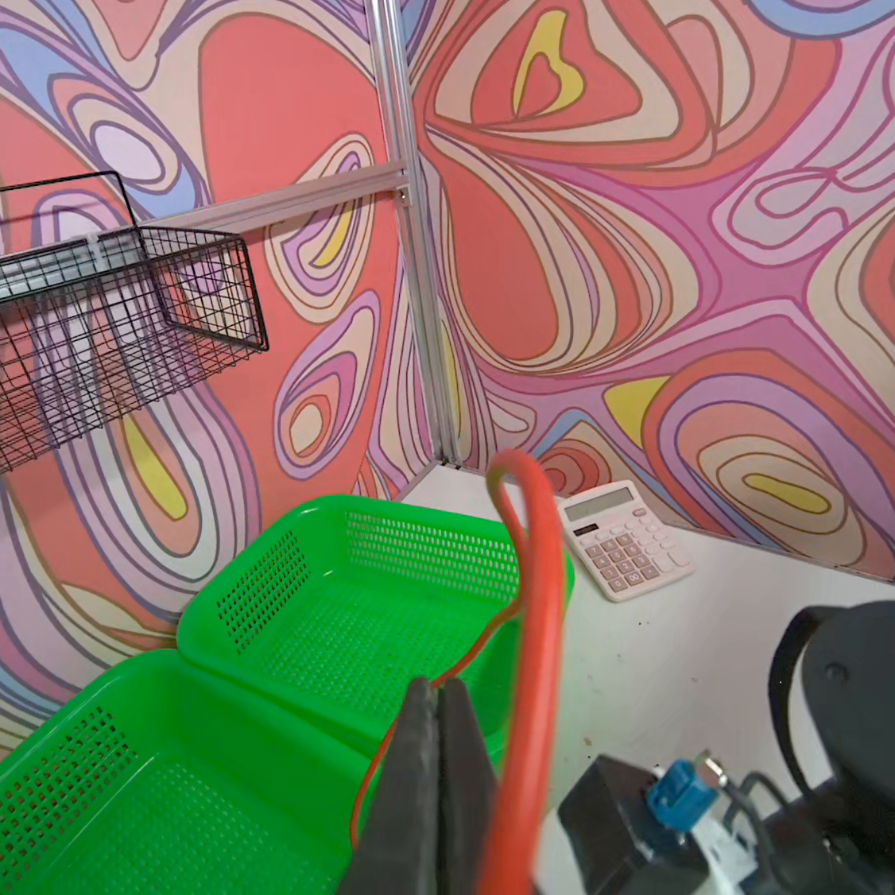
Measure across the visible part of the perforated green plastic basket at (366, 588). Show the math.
Real size ≈ 26.9 cm
Edge pixels: (265, 695), (436, 510)
Size in the image = √((436 − 265)² + (695 − 510)²) = 252 px
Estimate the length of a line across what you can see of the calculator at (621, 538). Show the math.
Real size ≈ 14.5 cm
Edge pixels: (596, 487), (648, 591)
Size in the image = √((648 − 596)² + (591 − 487)²) = 116 px
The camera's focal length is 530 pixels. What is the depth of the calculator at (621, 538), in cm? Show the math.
Depth = focal length × real size ÷ size in the image = 530 × 14.5 ÷ 116 = 66.2 cm
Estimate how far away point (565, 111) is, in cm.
63.1
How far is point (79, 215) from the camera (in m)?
0.483
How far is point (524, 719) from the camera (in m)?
0.062
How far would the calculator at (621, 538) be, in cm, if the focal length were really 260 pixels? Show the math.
Depth = focal length × real size ÷ size in the image = 260 × 14.5 ÷ 116 = 32.5 cm
